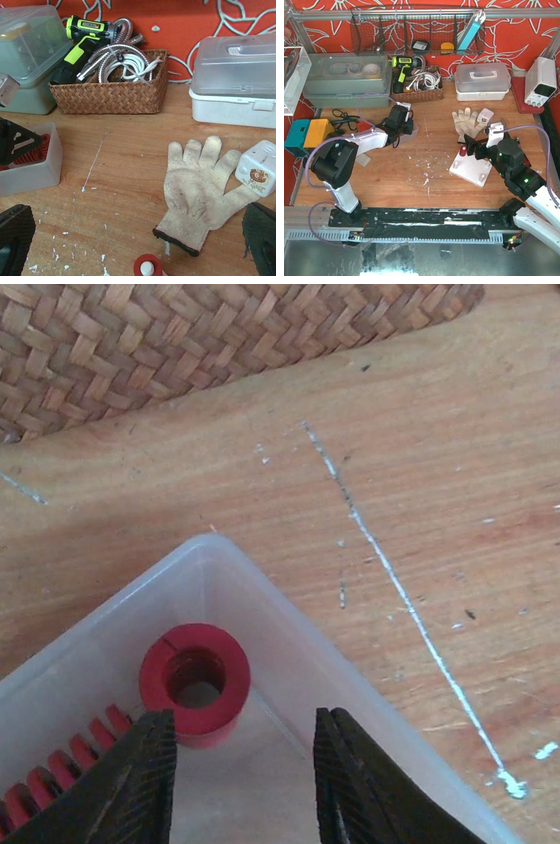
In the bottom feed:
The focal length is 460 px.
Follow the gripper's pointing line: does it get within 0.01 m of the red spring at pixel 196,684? no
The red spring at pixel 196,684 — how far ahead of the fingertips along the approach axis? ~39 mm
